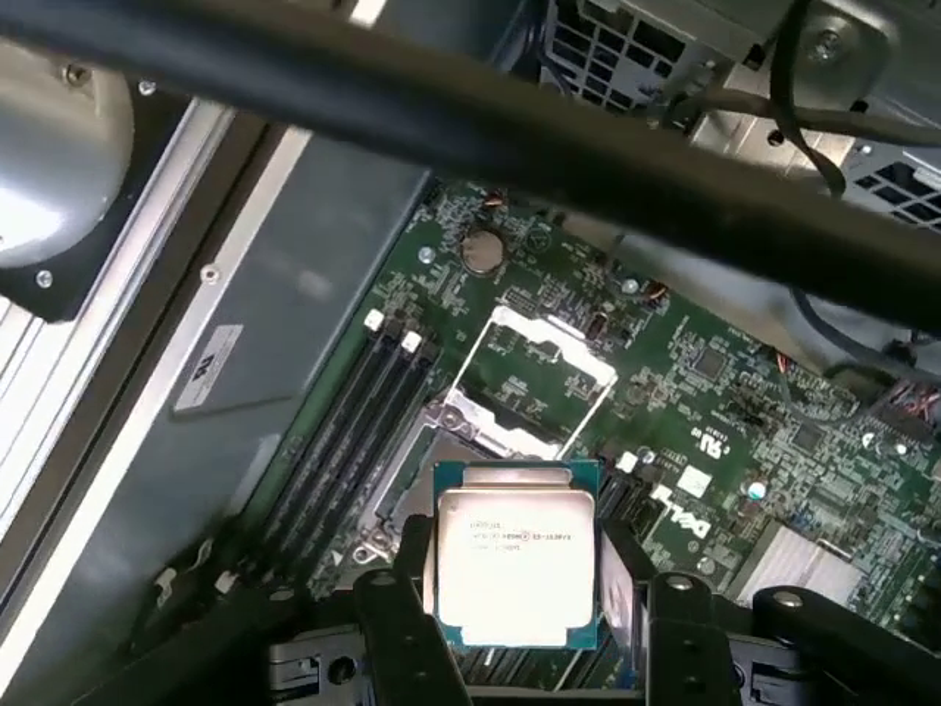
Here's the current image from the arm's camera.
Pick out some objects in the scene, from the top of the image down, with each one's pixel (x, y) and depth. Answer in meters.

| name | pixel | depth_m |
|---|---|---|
| black RAM slot | [359, 380] | 0.286 |
| green motherboard | [737, 434] | 0.280 |
| black RAM slot | [327, 474] | 0.289 |
| black RAM slot | [350, 481] | 0.288 |
| metal CPU socket | [515, 556] | 0.152 |

